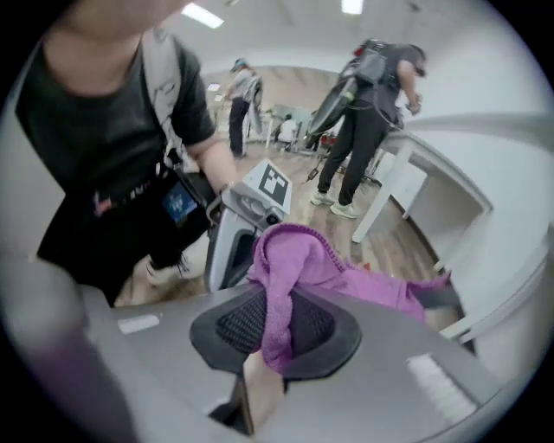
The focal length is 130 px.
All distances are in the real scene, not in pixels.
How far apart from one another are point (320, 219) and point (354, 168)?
453 millimetres

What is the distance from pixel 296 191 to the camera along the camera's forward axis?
1.314 metres

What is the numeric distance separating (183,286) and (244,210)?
1.738 feet

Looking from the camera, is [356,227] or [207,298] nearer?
[207,298]

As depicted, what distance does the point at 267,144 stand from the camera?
2968 mm

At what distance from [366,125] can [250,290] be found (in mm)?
1018

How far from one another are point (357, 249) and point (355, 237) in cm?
8.8

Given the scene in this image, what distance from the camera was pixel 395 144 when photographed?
1.809 ft

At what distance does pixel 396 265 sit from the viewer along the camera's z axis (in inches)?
27.78

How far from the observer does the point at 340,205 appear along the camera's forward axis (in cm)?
106.7

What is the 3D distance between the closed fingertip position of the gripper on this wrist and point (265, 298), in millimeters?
20

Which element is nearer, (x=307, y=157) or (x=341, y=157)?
(x=341, y=157)

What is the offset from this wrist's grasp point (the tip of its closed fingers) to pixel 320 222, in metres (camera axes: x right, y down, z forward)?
(0.305, -0.019, 0.847)

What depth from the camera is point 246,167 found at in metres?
1.643

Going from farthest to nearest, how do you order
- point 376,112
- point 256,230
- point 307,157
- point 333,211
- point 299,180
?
point 307,157
point 299,180
point 333,211
point 376,112
point 256,230

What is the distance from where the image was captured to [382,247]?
0.845 m

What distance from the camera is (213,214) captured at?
0.187 metres

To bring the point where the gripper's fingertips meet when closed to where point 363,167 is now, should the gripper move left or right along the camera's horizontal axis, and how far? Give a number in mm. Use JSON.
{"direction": "right", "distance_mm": 588}

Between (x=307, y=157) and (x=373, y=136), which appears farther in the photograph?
(x=307, y=157)

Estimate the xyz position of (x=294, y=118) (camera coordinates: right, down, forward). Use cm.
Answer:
(38.5, -273.1, 307.2)

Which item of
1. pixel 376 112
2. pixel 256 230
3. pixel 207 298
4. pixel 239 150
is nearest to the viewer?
pixel 207 298

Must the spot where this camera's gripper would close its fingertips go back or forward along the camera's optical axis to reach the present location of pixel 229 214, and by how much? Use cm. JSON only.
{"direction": "forward", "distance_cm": 5.0}

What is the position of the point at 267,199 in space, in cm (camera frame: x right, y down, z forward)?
(-1.7, -2.5, 17.4)

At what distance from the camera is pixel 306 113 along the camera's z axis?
300.5 centimetres

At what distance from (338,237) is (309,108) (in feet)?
12.385

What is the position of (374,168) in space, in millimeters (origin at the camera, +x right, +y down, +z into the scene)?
(1943, -1037, 2298)

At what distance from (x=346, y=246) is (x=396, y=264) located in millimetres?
404
